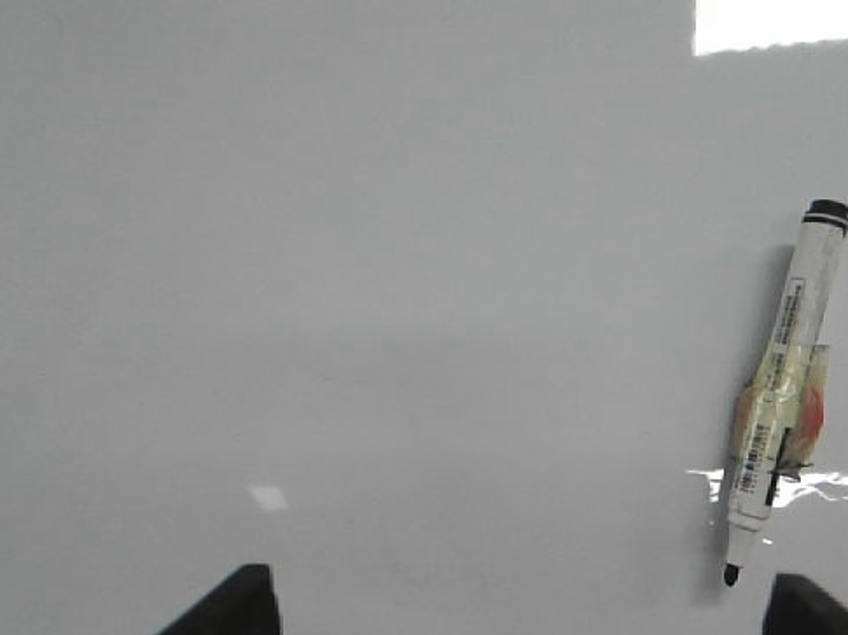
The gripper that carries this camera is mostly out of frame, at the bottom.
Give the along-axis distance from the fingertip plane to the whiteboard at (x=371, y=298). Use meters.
0.24 m
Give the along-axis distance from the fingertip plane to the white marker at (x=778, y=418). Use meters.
0.18 m
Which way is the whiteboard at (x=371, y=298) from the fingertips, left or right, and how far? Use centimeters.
6 cm to the left
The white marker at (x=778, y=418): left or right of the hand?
right
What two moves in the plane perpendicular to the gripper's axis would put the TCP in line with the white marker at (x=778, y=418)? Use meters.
0.09 m to the right; 0.04 m down
